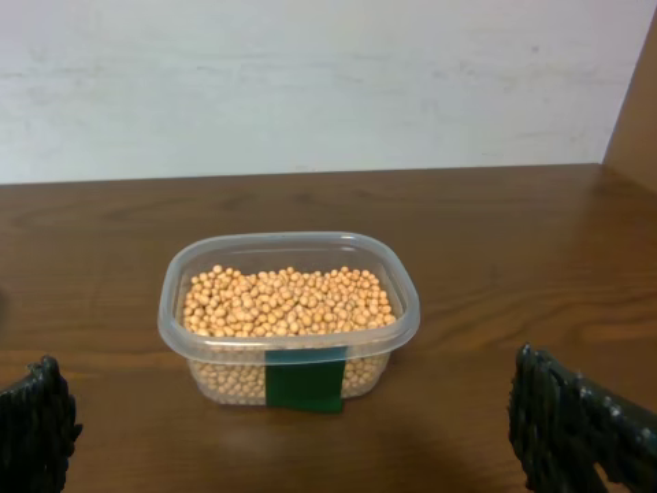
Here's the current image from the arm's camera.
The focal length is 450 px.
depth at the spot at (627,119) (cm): 67.1
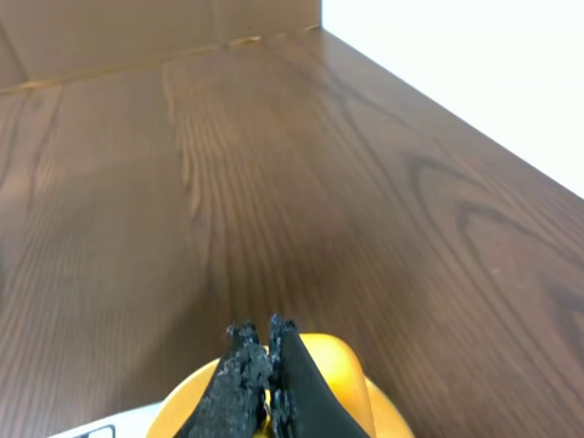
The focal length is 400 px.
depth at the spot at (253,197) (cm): 41.9
